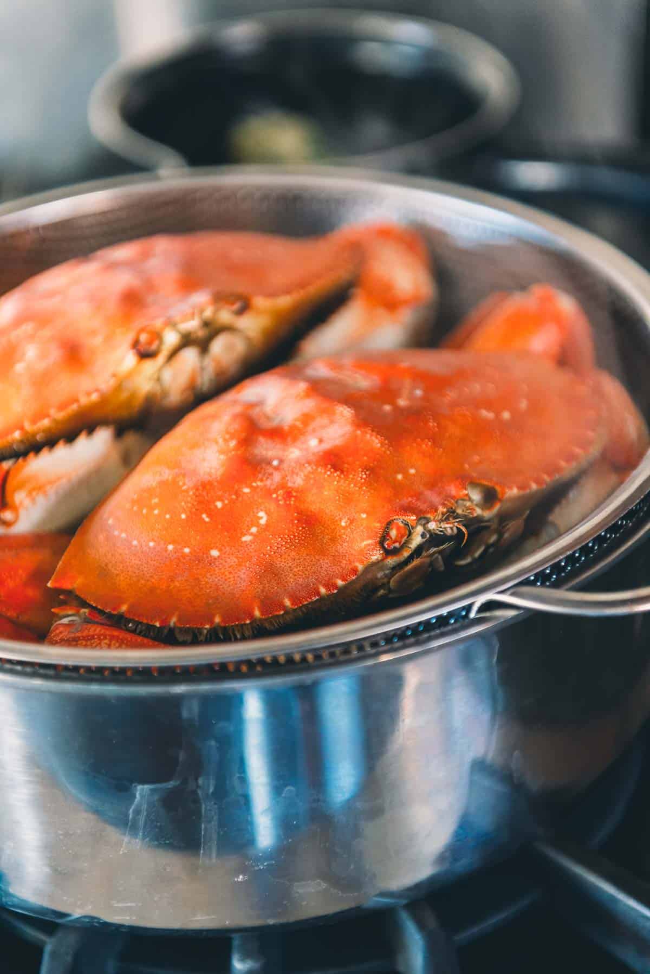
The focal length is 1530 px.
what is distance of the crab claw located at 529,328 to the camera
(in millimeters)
approx. 565mm
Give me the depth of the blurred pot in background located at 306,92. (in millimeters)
approx. 828mm
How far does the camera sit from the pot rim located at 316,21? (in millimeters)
approx. 818mm
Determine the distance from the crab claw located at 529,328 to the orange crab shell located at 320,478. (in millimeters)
approx. 128mm
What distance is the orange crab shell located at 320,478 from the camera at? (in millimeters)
approx. 479mm
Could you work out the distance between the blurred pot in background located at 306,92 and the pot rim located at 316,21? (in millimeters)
approx. 37mm
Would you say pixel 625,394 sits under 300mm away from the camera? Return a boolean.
false
